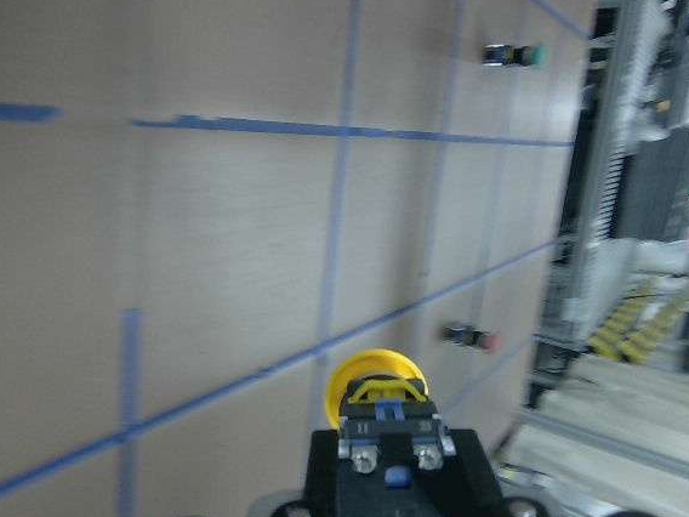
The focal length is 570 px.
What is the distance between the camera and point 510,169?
3.442ft

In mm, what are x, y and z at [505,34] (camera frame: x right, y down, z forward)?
(256, -357, 899)

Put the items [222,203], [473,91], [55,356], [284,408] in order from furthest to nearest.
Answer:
[473,91], [284,408], [222,203], [55,356]

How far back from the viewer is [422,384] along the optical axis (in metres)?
0.177

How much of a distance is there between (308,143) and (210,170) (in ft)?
0.419

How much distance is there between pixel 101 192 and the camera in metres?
0.378

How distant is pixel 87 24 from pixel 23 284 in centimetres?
16.3

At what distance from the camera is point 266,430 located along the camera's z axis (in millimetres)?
579

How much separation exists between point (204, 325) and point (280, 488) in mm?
247

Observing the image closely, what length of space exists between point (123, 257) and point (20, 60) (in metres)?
0.140

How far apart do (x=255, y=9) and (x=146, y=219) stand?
193 millimetres

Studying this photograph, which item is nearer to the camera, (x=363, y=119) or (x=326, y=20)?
(x=326, y=20)

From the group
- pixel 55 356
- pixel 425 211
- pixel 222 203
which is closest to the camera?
pixel 55 356

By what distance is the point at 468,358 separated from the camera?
105.9 cm

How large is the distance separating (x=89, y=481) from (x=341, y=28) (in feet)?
1.482

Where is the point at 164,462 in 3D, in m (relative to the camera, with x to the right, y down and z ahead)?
(-0.148, 0.168, 0.469)

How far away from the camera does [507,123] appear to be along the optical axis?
0.985m

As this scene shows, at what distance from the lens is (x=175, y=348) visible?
1.496 feet

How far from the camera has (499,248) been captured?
1.086 metres

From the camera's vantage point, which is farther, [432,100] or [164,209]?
[432,100]

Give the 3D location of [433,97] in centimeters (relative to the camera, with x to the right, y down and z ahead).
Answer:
(11.7, -21.2, 74.5)

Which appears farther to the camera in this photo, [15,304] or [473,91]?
[473,91]

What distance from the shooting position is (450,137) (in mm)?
806
